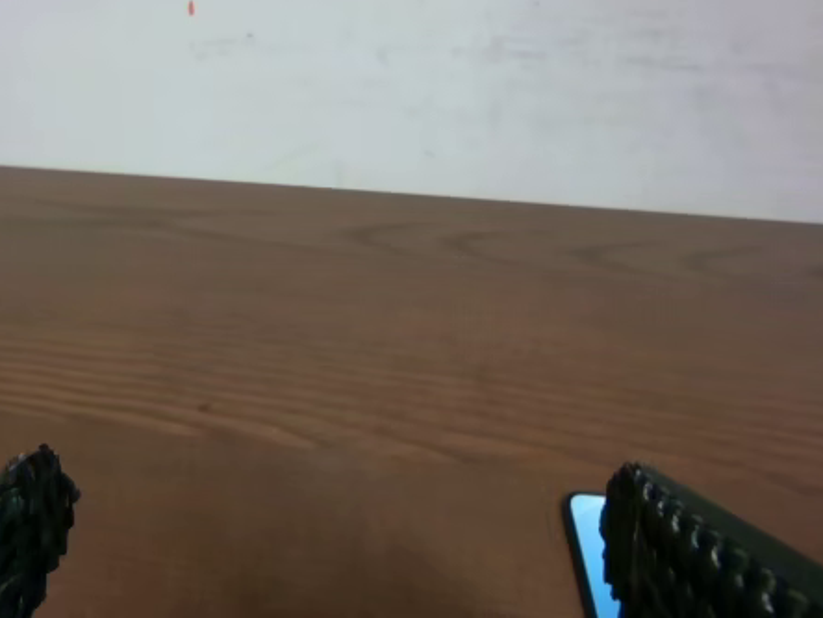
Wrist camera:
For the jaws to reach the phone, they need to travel 120 mm right, 150 mm down and 143 mm forward.
